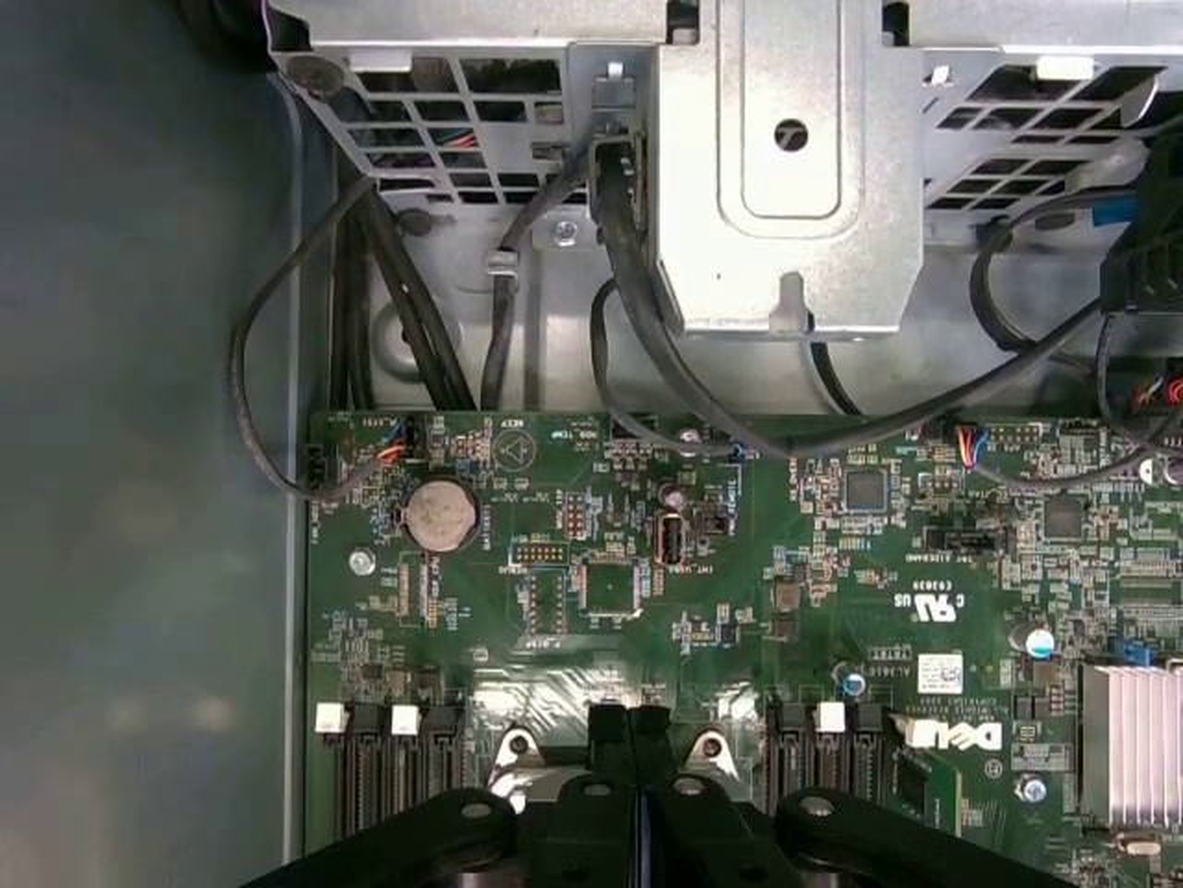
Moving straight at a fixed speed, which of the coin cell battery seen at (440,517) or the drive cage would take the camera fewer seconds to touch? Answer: The drive cage.
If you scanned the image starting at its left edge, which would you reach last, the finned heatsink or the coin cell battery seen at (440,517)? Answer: The finned heatsink.
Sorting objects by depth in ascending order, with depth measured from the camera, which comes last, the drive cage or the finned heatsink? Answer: The finned heatsink.
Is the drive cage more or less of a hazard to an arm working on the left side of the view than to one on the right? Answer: Less.
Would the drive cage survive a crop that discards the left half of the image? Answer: Yes.
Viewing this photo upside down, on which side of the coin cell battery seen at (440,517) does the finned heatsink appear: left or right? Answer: Left.
